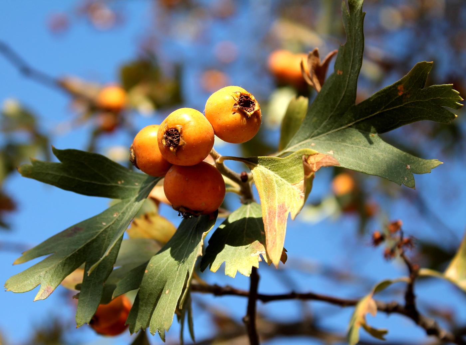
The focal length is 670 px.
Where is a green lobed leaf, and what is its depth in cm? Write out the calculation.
Pixel: (80, 240)
Edge pixels: (44, 298), (113, 164)
Size in pixels = √((113 − 44)² + (298 − 164)²) = 151 px
Actual size ≈ 3.7 cm
Distance = focal length × actual size ÷ size in pixels = 670 × 3.7 ÷ 151 = 16.4 cm
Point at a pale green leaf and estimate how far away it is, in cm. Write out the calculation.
Pixel: (167, 277)
Edge pixels: (132, 332), (201, 216)
Size in pixels = √((201 − 132)² + (332 − 216)²) = 135 px
Actual size ≈ 3.2 cm
Distance = focal length × actual size ÷ size in pixels = 670 × 3.2 ÷ 135 = 15.9 cm
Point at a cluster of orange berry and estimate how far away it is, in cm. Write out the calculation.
Pixel: (194, 147)
Edge pixels: (164, 190), (247, 91)
Size in pixels = √((247 − 164)² + (190 − 91)²) = 129 px
Actual size ≈ 3.0 cm
Distance = focal length × actual size ÷ size in pixels = 670 × 3.0 ÷ 129 = 15.6 cm
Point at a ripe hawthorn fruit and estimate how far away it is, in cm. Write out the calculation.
Pixel: (194, 188)
Edge pixels: (163, 184), (224, 192)
Size in pixels = √((224 − 163)² + (192 − 184)²) = 62 px
Actual size ≈ 1.4 cm
Distance = focal length × actual size ÷ size in pixels = 670 × 1.4 ÷ 62 = 15.1 cm
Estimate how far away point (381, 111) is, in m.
0.16
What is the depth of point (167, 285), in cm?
15.4
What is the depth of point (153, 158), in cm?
16.0
